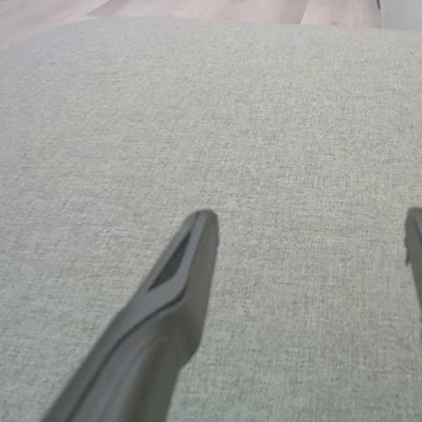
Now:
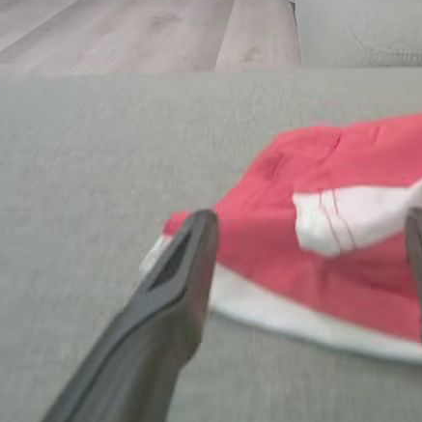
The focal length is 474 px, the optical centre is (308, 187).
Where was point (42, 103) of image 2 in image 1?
[180, 33]
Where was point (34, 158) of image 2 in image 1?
[183, 71]
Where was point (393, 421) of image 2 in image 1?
out of view
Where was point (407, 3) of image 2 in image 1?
out of view
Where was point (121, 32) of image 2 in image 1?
out of view
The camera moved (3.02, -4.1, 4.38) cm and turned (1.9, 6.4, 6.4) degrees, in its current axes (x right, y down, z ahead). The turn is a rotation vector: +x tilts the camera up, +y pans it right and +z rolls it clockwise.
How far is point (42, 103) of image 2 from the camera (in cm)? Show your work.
Match in image 1: (180, 33)
Lens distortion: small
With the camera's turn undone = (180, 33) rotated by (-1.9, -6.4, -6.4) degrees = (107, 63)
Parallax in x = 107 - 42 = 65 px
Pixels from centre = 107 - 308 = -201 px
Depth = (focal length × move right - pixels from centre × move ahead) / parallax = (474 × 3.02 - (-201) × 4.38) / 65 = (1431.48 - (-880.38)) / 65 = 2311.86 / 65 = 35.6 cm
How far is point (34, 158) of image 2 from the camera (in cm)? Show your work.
Match in image 1: (183, 71)
Lens distortion: small
With the camera's turn undone = (183, 71) rotated by (-1.9, -6.4, -6.4) degrees = (114, 101)
Parallax in x = 114 - 34 = 80 px
Pixels from centre = 114 - 308 = -194 px
Depth = (focal length × move right - pixels from centre × move ahead) / parallax = (474 × 3.02 - (-194) × 4.38) / 80 = (1431.48 - (-849.72)) / 80 = 2281.2 / 80 = 28.5 cm
